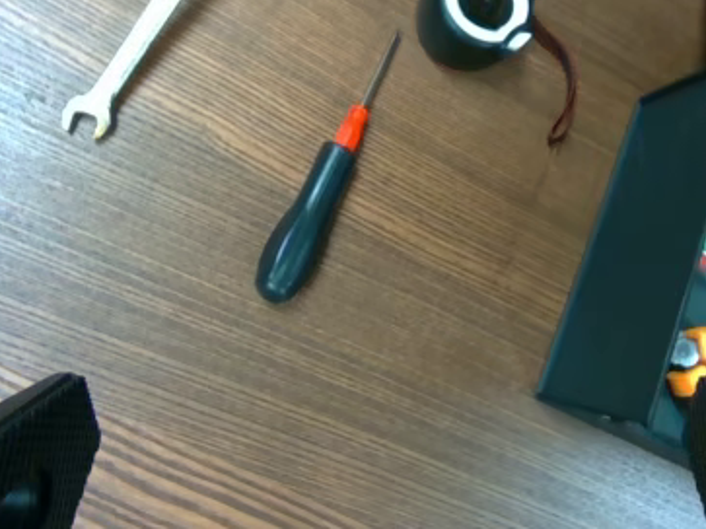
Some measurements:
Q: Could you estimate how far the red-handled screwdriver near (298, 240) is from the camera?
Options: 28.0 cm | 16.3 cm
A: 28.0 cm
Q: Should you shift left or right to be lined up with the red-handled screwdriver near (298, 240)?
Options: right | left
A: left
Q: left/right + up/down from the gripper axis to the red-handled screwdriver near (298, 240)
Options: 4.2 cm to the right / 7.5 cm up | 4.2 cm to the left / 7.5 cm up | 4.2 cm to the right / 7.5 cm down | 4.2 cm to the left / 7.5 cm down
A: 4.2 cm to the left / 7.5 cm down
